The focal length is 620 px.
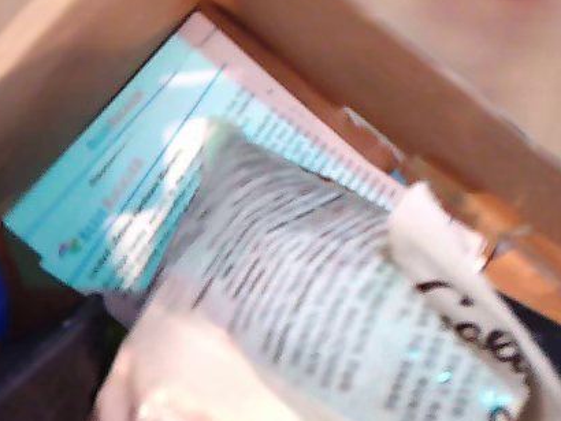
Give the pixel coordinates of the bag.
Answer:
(366, 345)

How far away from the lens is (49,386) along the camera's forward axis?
107 mm

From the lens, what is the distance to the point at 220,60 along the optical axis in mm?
172

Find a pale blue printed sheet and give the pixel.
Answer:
(126, 181)

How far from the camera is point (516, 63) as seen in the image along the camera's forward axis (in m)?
0.185

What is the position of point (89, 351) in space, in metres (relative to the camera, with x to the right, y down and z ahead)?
(-0.036, 0.027, 0.119)

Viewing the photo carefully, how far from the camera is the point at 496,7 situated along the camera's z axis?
185mm

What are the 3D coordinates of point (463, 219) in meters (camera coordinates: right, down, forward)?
(0.053, 0.002, 0.182)

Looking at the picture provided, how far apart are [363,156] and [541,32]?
2.64 inches

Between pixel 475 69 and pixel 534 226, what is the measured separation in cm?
4.9

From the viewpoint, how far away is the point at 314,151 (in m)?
0.173

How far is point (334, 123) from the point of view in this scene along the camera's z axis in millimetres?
179

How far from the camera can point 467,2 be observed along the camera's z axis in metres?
0.184

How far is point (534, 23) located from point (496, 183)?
0.050 m

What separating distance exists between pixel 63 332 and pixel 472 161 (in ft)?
0.407

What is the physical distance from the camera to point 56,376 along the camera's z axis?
0.109 meters
